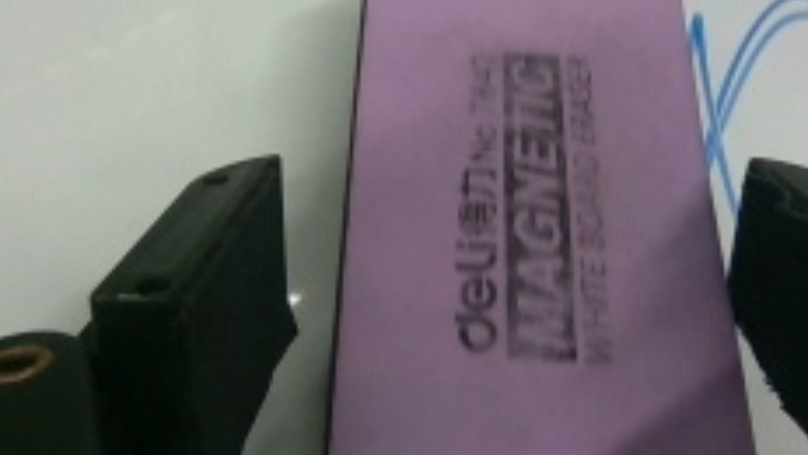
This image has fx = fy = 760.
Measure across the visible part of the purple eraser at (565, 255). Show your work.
Physical span: about 4.4 cm
Opposite edges: (344, 255), (718, 255)
Apparent span = 718 - 344 = 374 px
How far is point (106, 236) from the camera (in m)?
0.13
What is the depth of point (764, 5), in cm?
16.0
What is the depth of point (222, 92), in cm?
14.4
